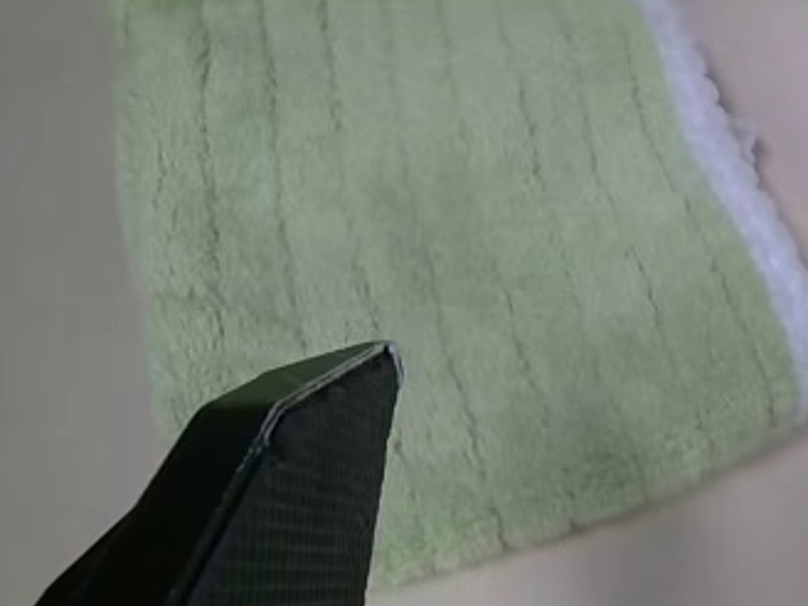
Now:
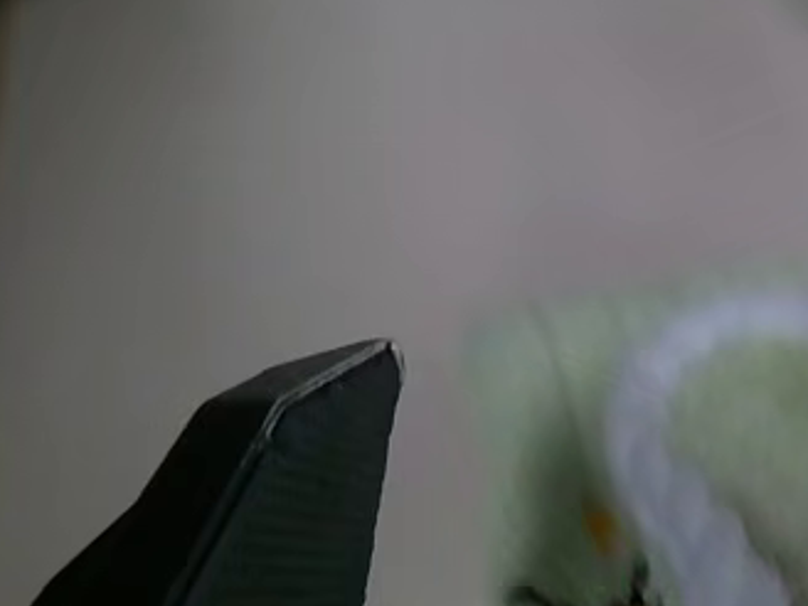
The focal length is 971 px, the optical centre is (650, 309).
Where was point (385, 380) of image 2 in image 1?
on the gripper
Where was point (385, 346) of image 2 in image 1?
on the gripper
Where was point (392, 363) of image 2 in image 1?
on the gripper
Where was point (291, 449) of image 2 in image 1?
on the gripper
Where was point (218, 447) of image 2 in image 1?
on the gripper
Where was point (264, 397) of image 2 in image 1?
on the gripper
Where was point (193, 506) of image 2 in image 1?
on the gripper
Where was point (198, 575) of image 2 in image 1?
on the gripper
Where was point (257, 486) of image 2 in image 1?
on the gripper
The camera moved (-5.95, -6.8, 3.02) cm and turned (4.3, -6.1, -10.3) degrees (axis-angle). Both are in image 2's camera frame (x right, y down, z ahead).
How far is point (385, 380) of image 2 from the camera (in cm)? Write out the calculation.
Match in image 1: it moves with the camera, so can't triangulate
Depth ~ 9.3 cm
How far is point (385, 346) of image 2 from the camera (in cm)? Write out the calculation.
Match in image 1: it moves with the camera, so can't triangulate
Depth ~ 9.5 cm
